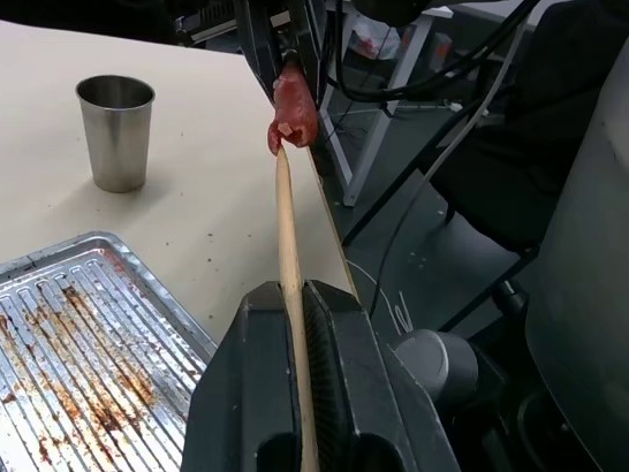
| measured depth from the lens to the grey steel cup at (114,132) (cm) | 35.6 |
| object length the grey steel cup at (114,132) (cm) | 10.1 |
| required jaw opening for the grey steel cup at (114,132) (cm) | 5.0 |
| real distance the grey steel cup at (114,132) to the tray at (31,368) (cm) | 19.3 |
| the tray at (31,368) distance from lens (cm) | 25.2 |
